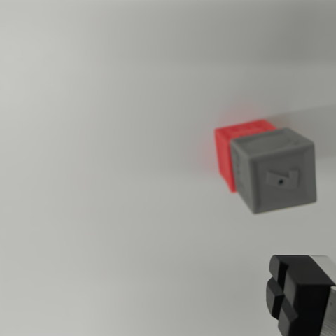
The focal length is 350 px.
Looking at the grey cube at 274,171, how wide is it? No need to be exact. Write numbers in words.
Seven centimetres

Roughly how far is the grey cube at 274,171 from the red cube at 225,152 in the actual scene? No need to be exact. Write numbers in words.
Seven centimetres

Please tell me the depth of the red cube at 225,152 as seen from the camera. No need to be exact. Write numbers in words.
Thirty-six centimetres

